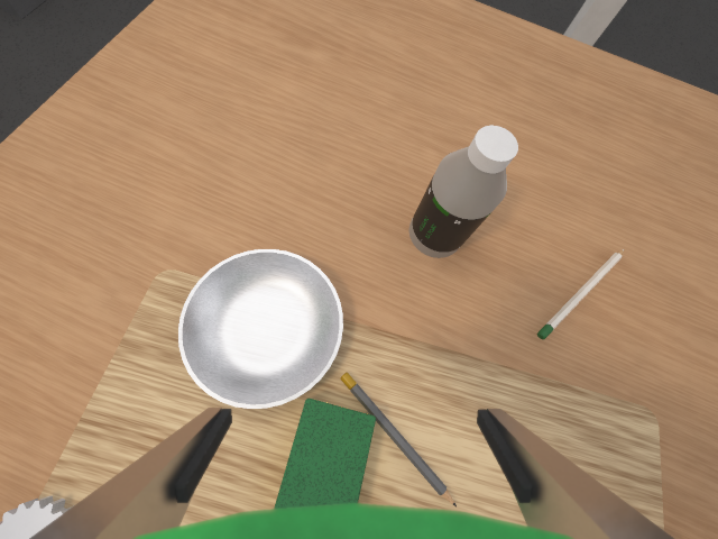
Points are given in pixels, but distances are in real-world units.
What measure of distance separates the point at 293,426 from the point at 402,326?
0.13 meters

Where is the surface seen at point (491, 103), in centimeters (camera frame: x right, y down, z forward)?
(16.5, -20.6, 43.3)

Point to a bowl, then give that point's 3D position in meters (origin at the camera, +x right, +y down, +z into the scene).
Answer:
(260, 328), at (-0.086, 0.051, 0.303)

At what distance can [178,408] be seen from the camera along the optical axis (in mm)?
279

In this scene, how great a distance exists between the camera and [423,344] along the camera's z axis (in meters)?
0.32

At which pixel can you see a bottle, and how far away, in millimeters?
(463, 192), 256 millimeters

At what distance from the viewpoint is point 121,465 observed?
0.858ft

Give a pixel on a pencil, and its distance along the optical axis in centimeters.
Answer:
[397, 437], 28.0 centimeters

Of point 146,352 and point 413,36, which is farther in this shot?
point 413,36

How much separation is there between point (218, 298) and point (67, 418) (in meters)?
0.14

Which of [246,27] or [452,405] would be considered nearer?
[452,405]

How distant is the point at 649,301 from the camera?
0.36 m

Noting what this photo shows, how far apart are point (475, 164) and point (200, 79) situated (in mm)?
341

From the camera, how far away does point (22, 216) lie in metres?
0.32

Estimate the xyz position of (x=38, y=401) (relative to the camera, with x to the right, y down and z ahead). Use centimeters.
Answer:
(-25.1, 10.3, 27.2)

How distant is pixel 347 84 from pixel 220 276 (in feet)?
0.92

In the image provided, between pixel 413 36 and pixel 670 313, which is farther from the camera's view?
pixel 413 36

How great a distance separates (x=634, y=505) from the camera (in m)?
0.29

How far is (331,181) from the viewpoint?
1.213 ft

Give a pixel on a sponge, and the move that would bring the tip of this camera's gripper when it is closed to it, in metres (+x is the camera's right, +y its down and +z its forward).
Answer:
(327,457), offset (-0.022, 0.096, 0.157)

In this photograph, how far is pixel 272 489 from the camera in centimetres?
26.6
